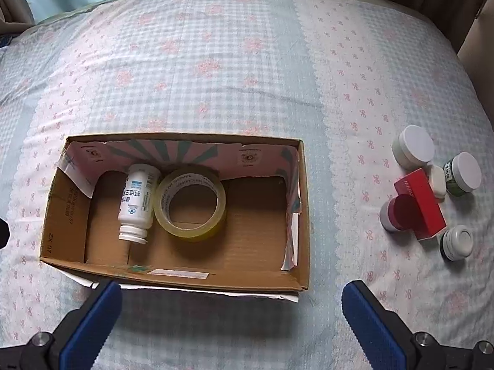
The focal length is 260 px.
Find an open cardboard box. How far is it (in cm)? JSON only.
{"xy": [170, 280], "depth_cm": 25.2}
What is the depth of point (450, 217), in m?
0.339
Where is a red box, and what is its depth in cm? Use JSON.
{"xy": [421, 203], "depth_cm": 31.7}
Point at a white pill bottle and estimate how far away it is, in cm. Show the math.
Pixel: (138, 201)
Opposite edges: (131, 242), (144, 164)
Span in the image = sqrt((144 - 131)^2 + (242 - 164)^2) = 79 px
Actual span ≈ 10.6 cm
Depth = focal length * actual span / span in the image = 260 * 10.6 / 79 = 34.9 cm
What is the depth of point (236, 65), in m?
0.431
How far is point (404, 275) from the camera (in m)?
0.322
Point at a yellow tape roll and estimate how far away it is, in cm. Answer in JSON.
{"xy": [191, 203], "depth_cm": 37.3}
